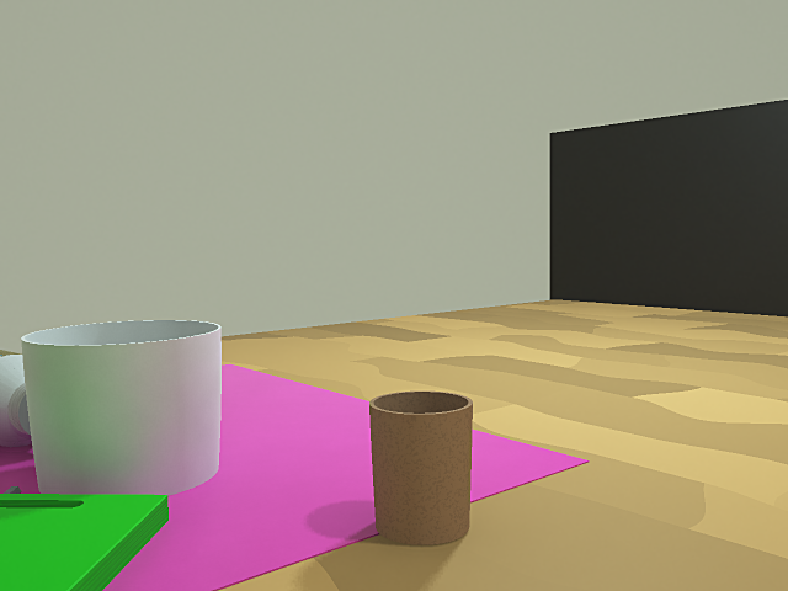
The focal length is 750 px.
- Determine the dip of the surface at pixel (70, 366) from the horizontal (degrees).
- about 89 deg
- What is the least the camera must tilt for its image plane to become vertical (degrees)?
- about 5 deg
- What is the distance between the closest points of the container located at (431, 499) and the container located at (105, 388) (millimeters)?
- about 91 millimetres
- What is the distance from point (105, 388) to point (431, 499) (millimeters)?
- about 147 millimetres
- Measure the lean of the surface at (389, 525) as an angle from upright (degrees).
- about 2 deg
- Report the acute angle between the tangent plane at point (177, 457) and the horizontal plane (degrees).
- about 86 deg
